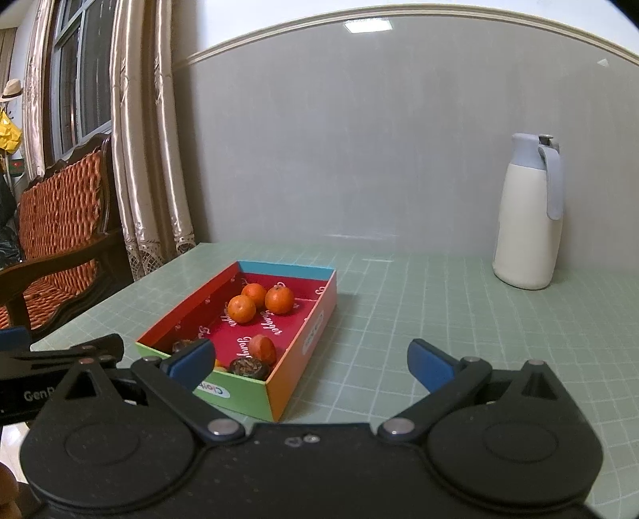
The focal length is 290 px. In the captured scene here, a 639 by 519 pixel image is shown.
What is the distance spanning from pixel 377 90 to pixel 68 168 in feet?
3.894

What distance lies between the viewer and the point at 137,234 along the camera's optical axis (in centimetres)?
71.2

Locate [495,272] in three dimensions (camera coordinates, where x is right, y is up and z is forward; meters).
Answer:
(0.339, -0.003, 0.477)

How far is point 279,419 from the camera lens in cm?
25.6

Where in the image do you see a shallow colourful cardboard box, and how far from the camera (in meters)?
(316, 319), 0.338 meters

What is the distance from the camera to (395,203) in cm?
59.8

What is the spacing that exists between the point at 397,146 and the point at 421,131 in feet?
0.202

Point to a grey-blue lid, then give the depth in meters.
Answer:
[527,151], 0.356 meters

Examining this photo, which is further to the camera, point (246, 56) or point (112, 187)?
point (112, 187)

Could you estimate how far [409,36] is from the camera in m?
0.442

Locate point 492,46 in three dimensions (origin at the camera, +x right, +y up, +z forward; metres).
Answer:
(0.358, 0.447, 0.381)

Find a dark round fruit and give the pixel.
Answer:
(250,366)

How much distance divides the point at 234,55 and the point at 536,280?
0.831 m

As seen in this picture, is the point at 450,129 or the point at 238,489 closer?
the point at 238,489

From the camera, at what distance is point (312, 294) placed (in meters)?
0.451

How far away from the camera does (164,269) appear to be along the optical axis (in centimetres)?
61.0

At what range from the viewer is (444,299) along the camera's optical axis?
1.418ft

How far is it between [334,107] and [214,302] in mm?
461

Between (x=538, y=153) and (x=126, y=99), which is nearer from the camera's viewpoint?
(x=538, y=153)

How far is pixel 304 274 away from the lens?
0.443 meters
